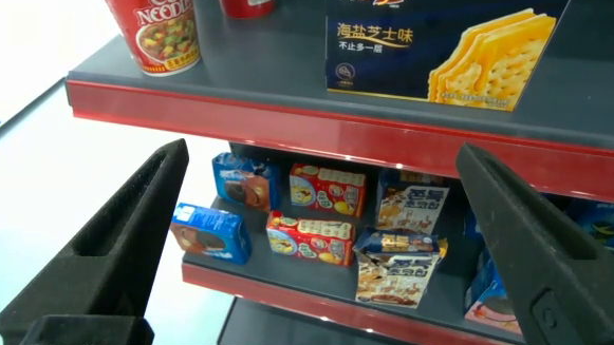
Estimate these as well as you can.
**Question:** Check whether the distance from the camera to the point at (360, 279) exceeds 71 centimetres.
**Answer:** no

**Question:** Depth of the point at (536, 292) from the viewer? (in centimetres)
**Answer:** 8.8

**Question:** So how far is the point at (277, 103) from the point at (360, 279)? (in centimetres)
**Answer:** 33.6

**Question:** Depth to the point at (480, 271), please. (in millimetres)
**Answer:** 562

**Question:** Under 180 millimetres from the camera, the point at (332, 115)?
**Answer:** no

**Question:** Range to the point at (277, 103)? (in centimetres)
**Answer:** 32.2

